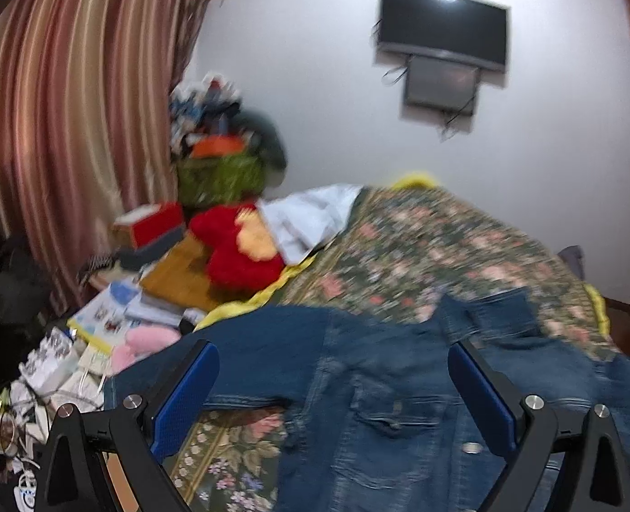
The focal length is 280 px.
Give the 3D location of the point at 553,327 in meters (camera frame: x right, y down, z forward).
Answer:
(0.449, 0.132, 0.371)

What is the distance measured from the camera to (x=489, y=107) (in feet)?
3.88

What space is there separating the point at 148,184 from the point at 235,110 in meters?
0.69

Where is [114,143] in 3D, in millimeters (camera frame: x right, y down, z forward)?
(-1218, -681, 1259)

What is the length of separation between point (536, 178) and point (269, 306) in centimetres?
168.6

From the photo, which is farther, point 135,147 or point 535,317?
point 135,147

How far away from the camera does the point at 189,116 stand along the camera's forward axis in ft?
4.93

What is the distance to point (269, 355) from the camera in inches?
13.61

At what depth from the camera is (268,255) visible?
0.63 metres

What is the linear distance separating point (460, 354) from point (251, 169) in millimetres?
1744

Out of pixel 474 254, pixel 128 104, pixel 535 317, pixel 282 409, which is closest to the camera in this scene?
pixel 282 409

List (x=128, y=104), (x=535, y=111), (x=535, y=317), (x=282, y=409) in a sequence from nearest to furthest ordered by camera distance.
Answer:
1. (x=282, y=409)
2. (x=535, y=317)
3. (x=535, y=111)
4. (x=128, y=104)

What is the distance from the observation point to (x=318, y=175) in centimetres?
176.1

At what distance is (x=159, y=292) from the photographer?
0.59m

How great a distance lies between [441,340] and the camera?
1.373 ft

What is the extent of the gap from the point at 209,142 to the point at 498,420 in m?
1.58

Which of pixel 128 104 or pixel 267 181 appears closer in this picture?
pixel 128 104

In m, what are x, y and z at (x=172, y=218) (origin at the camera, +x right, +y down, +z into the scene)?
(-0.588, -0.156, 1.035)

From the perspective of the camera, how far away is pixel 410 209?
833 mm

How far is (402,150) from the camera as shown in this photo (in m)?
1.51

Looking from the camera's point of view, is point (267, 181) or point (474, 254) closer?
point (474, 254)

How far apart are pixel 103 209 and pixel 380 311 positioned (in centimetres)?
155.2

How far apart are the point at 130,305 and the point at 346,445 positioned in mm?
642
